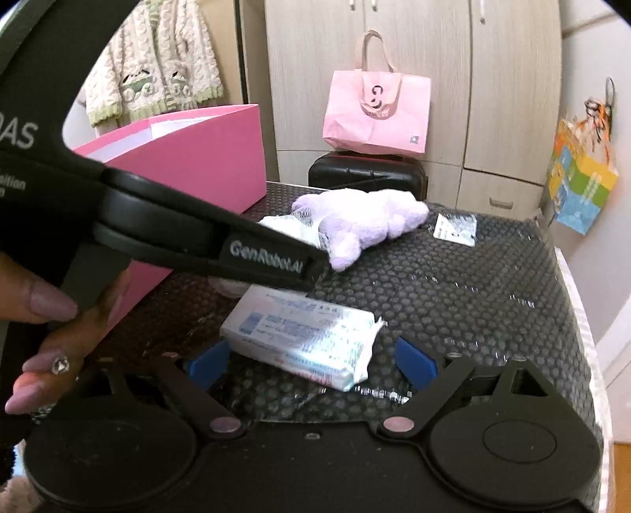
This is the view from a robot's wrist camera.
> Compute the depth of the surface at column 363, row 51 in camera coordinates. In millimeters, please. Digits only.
745
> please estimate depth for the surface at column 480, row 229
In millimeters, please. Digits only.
251
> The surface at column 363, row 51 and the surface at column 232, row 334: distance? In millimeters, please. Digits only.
982
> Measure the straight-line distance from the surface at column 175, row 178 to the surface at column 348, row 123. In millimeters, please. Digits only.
744
